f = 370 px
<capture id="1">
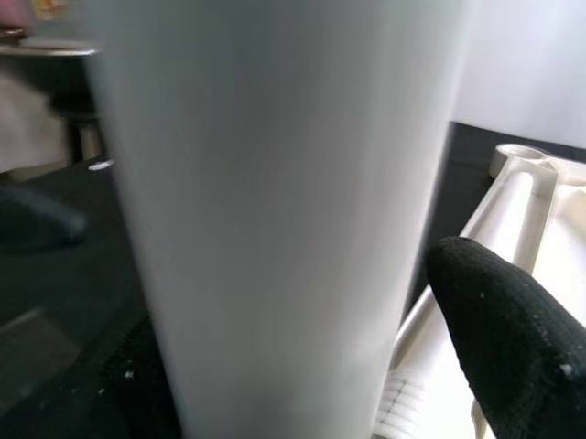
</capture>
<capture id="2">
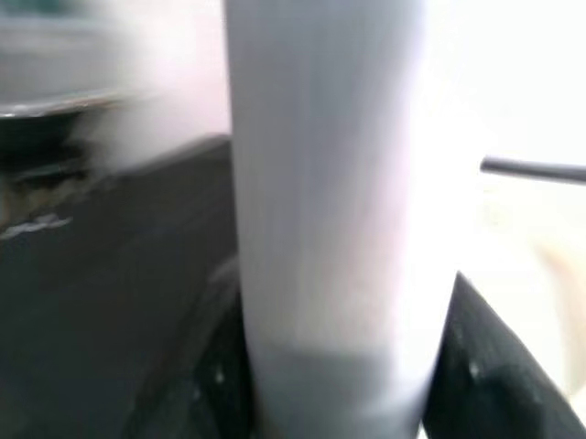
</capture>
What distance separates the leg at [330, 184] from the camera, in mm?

50 mm from the camera.

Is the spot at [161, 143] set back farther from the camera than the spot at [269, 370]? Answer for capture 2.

yep

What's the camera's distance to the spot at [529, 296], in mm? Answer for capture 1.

67 mm.

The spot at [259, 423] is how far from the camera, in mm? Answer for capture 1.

The spot at [259, 423] sits about 65 mm away.

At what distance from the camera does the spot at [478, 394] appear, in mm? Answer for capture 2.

I'd say 59 mm.

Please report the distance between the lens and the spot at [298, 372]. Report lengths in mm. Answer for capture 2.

Depth: 59 mm.

